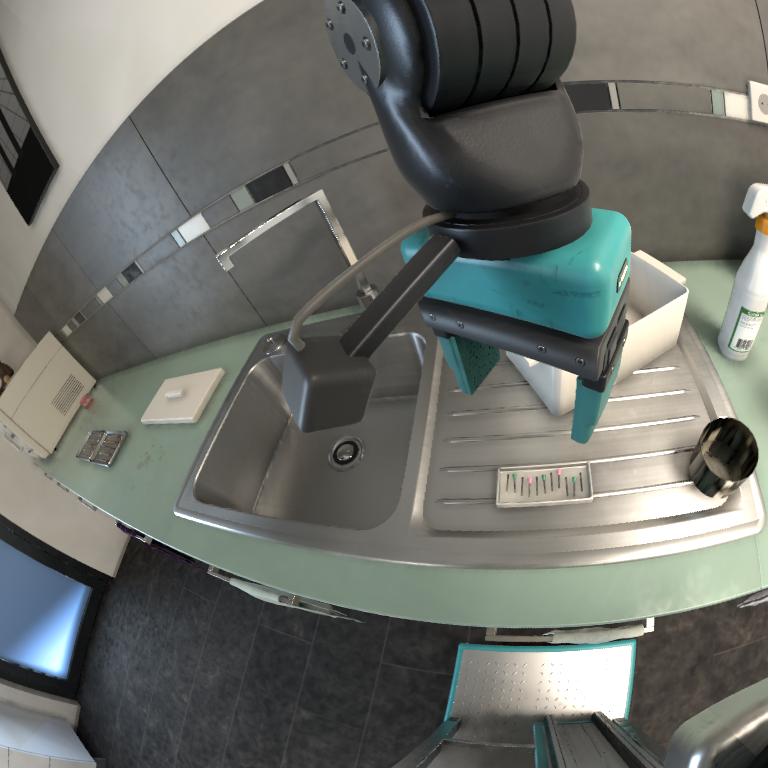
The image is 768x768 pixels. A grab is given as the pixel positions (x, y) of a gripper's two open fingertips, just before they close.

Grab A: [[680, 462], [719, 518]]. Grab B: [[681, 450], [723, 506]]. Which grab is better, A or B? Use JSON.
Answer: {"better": "B", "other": "slips"}

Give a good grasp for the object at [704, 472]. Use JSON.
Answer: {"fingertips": [[682, 453], [729, 505]]}

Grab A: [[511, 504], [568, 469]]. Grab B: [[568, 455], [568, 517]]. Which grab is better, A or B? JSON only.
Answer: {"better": "B", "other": "too_narrow"}

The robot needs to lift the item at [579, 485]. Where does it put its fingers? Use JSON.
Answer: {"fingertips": [[543, 460], [545, 515]]}

